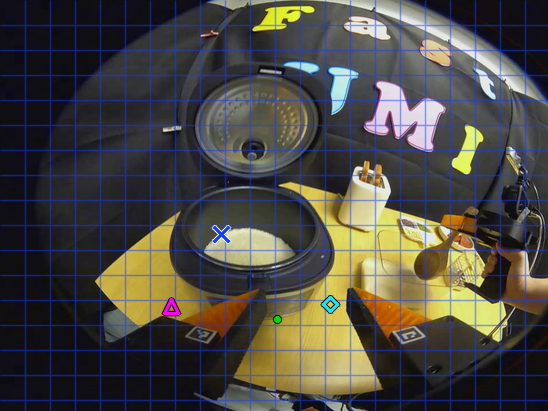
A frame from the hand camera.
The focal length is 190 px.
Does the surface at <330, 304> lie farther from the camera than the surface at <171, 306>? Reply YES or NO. YES
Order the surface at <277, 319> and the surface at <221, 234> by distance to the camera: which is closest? surface at <277, 319>
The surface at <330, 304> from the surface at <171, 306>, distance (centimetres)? 29.3
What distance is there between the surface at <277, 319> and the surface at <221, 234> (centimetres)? 20.9
